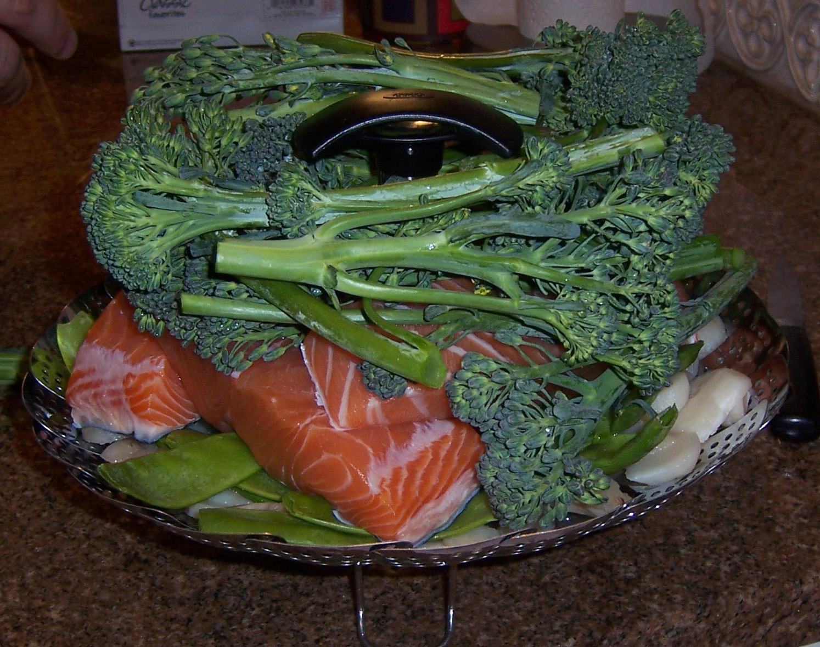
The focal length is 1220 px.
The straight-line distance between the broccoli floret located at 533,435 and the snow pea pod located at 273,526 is 0.094m.
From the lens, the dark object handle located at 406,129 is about 0.422m away.
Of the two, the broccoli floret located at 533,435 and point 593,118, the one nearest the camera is the broccoli floret located at 533,435.
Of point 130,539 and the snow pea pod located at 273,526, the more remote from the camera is point 130,539.
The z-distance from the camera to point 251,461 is 0.445m.
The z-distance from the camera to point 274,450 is 0.432m.
